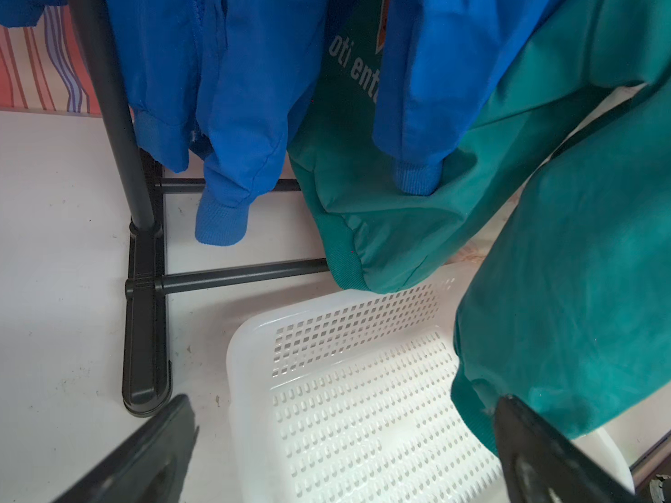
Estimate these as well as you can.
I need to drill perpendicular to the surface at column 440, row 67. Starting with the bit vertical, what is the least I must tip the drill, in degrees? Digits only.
85
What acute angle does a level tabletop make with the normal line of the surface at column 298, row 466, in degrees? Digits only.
89
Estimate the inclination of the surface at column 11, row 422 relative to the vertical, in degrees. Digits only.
90
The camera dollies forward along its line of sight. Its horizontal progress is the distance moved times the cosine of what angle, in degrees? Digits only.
48
